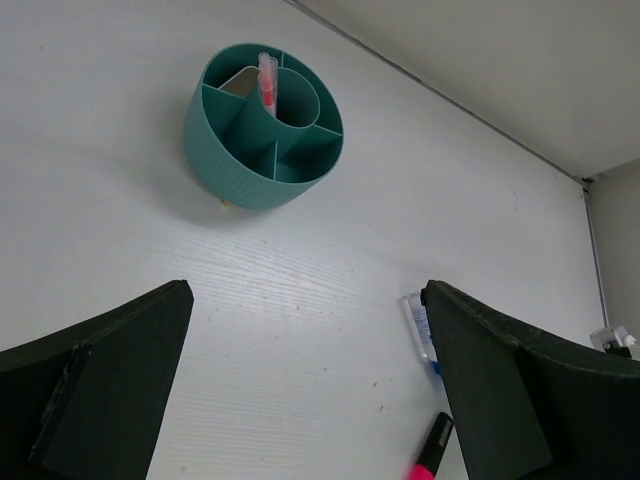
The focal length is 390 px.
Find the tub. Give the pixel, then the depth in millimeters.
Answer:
(262,130), 355 millimeters

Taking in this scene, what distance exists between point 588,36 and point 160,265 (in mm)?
672

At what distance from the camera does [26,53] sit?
35.6 cm

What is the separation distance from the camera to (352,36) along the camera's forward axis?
0.622 metres

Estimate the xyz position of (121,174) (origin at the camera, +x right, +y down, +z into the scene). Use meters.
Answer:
(-0.192, -0.068, 0.371)

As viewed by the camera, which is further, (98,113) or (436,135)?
(436,135)

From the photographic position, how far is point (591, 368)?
6.4 centimetres

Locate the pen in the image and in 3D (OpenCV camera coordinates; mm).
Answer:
[268,80], at (-44, -135, 318)

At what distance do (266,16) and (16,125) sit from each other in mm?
335

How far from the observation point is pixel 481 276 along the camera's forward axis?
60.9cm

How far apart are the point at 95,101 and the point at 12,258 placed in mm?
166

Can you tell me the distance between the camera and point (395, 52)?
64.4 centimetres

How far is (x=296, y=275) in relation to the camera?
1.445 ft

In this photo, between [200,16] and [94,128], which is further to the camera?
[200,16]

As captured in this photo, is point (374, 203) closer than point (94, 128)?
No

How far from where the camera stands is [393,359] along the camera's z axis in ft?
1.571

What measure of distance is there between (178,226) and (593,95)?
2.375 ft

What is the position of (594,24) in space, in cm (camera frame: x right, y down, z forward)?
(39.1, -31.8, 55.8)

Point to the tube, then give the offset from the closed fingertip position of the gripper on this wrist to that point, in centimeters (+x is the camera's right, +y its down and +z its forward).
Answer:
(419, 325), offset (13.0, 8.6, 35.1)

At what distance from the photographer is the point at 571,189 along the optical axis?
2.797 feet
